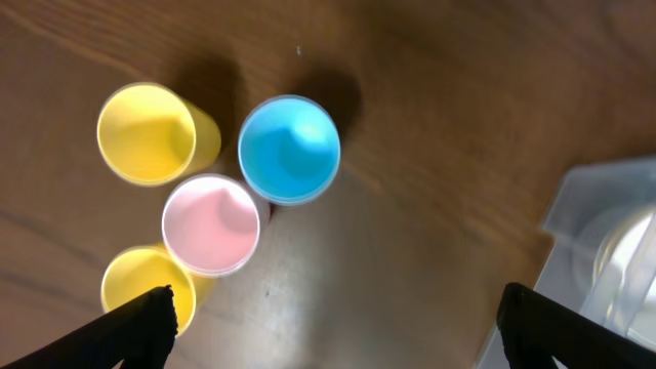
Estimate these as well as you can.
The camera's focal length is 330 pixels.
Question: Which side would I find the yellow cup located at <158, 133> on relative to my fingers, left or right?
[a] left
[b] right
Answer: a

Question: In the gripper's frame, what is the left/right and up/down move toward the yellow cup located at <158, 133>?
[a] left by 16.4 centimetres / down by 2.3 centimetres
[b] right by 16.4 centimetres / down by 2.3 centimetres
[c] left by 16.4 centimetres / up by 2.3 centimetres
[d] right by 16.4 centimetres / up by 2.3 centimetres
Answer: a

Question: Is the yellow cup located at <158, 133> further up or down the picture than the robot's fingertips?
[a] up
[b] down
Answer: a

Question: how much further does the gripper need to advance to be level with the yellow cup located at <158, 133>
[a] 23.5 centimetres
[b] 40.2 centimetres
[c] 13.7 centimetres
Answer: a

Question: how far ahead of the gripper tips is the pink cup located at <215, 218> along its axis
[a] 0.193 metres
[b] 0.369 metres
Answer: a

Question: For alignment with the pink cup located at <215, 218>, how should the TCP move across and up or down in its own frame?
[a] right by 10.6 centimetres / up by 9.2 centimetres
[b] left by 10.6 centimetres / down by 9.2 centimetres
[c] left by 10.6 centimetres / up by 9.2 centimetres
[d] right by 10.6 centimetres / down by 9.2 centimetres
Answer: b

